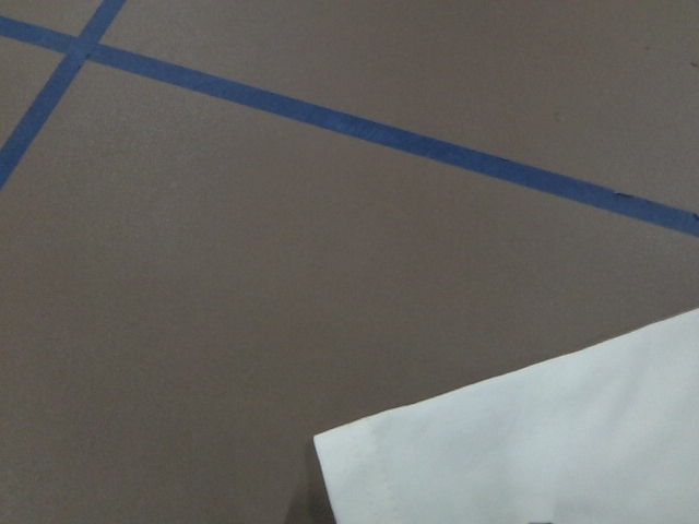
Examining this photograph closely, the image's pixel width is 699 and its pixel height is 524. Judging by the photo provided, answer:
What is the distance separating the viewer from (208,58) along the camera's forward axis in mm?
221

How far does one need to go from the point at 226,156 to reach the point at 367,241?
0.07 meters

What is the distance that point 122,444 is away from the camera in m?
0.17

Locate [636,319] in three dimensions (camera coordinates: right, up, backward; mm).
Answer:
(102, -19, -180)

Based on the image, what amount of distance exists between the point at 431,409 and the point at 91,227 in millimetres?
142

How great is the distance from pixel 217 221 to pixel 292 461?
91mm

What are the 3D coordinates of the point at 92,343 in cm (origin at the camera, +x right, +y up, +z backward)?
(-9.0, -2.7, -17.6)

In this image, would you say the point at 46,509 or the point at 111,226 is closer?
the point at 46,509

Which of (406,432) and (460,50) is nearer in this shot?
(406,432)

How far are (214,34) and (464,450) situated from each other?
199 millimetres

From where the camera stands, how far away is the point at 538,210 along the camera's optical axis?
19.6cm

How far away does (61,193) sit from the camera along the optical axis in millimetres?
197

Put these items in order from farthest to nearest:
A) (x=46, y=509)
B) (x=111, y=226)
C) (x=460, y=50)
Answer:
1. (x=460, y=50)
2. (x=111, y=226)
3. (x=46, y=509)

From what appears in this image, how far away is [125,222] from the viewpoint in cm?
19.3

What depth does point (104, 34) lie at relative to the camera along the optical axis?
8.89 inches

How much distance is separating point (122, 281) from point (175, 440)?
6.1 centimetres

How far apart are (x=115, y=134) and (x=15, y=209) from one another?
0.155 feet

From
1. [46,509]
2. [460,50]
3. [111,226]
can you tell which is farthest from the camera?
[460,50]

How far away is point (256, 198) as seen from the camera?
0.20 meters

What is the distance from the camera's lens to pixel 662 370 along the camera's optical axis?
0.17m

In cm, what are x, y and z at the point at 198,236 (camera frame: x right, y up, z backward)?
(-5.7, 1.1, -19.1)

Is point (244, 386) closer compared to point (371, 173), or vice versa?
point (244, 386)

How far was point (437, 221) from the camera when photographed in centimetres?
19.4
